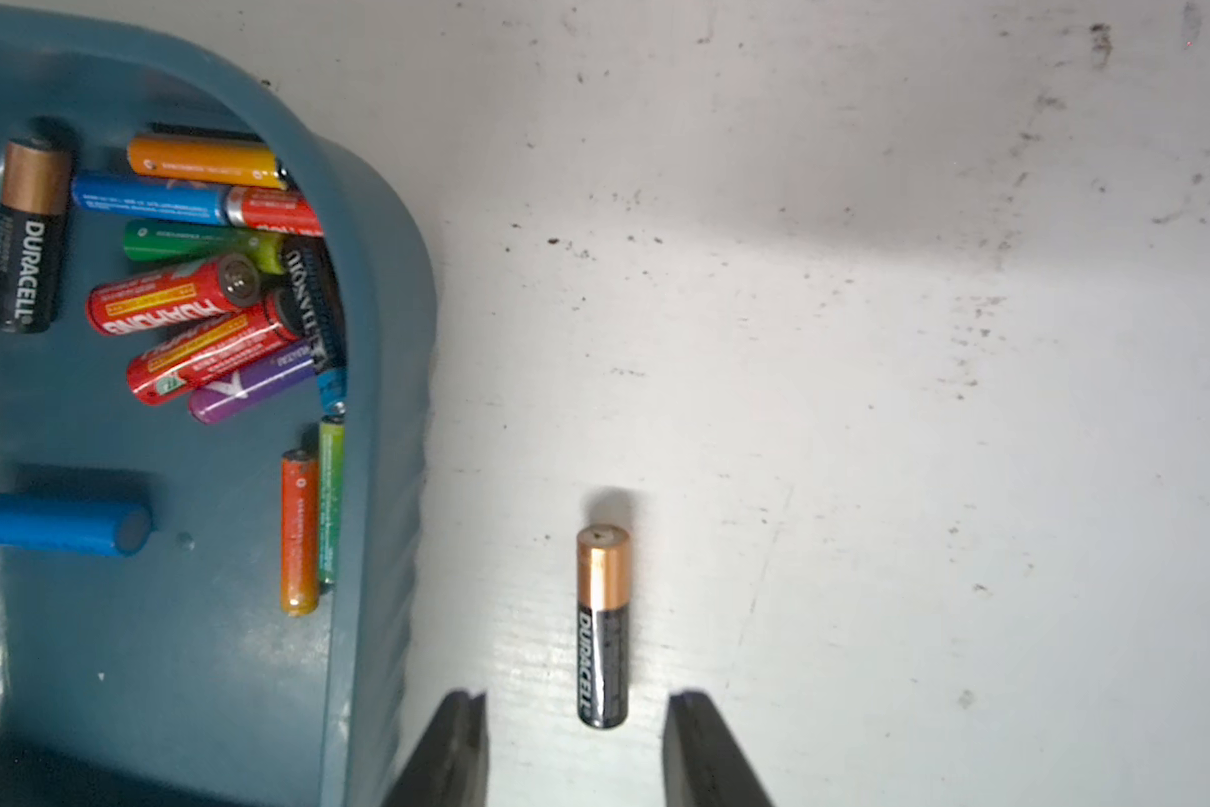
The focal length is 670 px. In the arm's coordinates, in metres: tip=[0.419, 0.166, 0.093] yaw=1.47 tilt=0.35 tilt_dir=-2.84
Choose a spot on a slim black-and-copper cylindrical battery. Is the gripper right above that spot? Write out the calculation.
Slim black-and-copper cylindrical battery: pixel (600, 543)
Where the gripper would land: (605, 506)
Offset right in the picture ≈ 0.000 m
Offset up in the picture ≈ -0.005 m
Picture right, in the arm's axes = (cos(yaw), sin(yaw)) = (cos(1.47), sin(1.47)) = (0.101, 0.995)
Picture up, in the arm's axes = (-sin(yaw), cos(yaw)) = (-0.995, 0.101)
Move = offset right * picture right + offset up * picture up = 0.000 * (0.101, 0.995) + (-0.005) * (-0.995, 0.101) = (0.005, -0.001) m
Goal = tip + move = (0.419, 0.166) + (0.005, -0.001) = (0.424, 0.165) m
Distance to move = sqrt(0.005^2 + (-0.001)^2) = 0.005 m
Lined up (within 0.02 m)? 0.005 < 0.02, so yes
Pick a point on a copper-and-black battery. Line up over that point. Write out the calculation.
Copper-and-black battery: pixel (27, 264)
Where the gripper would land: (605, 506)
Offset right in the picture ≈ -0.156 m
Offset up in the picture ≈ 0.059 m
Picture right, in the arm's axes = (cos(yaw), sin(yaw)) = (cos(1.47), sin(1.47)) = (0.101, 0.995)
Picture up, in the arm's axes = (-sin(yaw), cos(yaw)) = (-0.995, 0.101)
Move = offset right * picture right + offset up * picture up = -0.156 * (0.101, 0.995) + 0.059 * (-0.995, 0.101) = (-0.074, -0.149) m
Goal = tip + move = (0.419, 0.166) + (-0.074, -0.149) = (0.345, 0.017) m
Distance to move = sqrt((-0.074)^2 + (-0.149)^2) = 0.166 m
Lined up before the move (within 0.02 m)? 0.166 >= 0.02, so no
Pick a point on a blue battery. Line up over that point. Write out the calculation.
Blue battery: pixel (86, 527)
Where the gripper would land: (605, 506)
Offset right in the picture ≈ -0.142 m
Offset up in the picture ≈ -0.009 m
Picture right, in the arm's axes = (cos(yaw), sin(yaw)) = (cos(1.47), sin(1.47)) = (0.101, 0.995)
Picture up, in the arm's axes = (-sin(yaw), cos(yaw)) = (-0.995, 0.101)
Move = offset right * picture right + offset up * picture up = -0.142 * (0.101, 0.995) + (-0.009) * (-0.995, 0.101) = (-0.005, -0.142) m
Goal = tip + move = (0.419, 0.166) + (-0.005, -0.142) = (0.414, 0.024) m
Distance to move = sqrt((-0.005)^2 + (-0.142)^2) = 0.142 m
Lined up before the move (within 0.02 m)? 0.142 >= 0.02, so no
